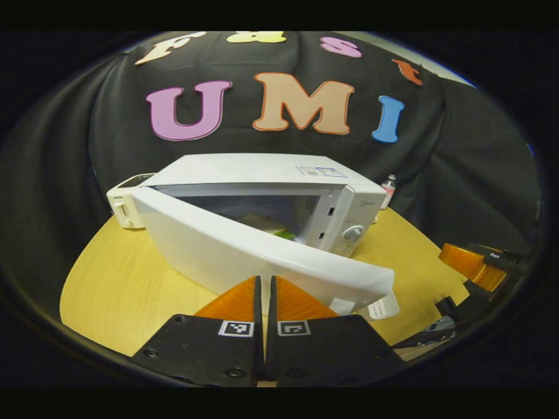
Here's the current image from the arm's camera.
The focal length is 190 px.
Taking depth into account, the surface at (364, 210) and the surface at (358, 235) are 0.064m apart.
The camera is separated from the surface at (166, 156) by 0.584m.
The distance between the lens and the surface at (358, 235) is 0.337m.
The depth of the surface at (375, 87) exceeds that of the surface at (364, 210) by 0.192m.
Straight-line distance, the surface at (375, 87) to the surface at (222, 179): 0.710m.
Relative to the camera, the surface at (176, 91) sits at a depth of 0.446m.
Relative to the camera, the surface at (421, 238) sits at a depth of 0.530m.
The photo places the surface at (222, 179) at a depth of 0.256m.
